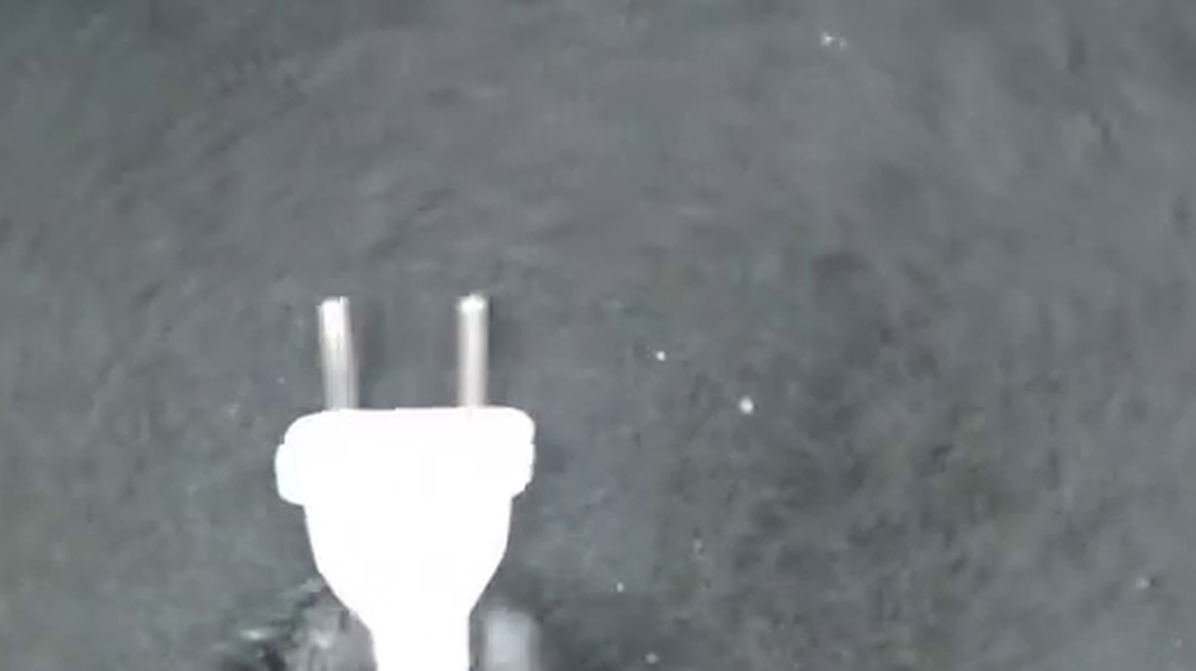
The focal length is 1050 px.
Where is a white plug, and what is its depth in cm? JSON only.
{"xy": [405, 491], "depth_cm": 10.8}
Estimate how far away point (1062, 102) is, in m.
0.105
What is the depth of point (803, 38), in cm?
10.1
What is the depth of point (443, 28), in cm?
9.9
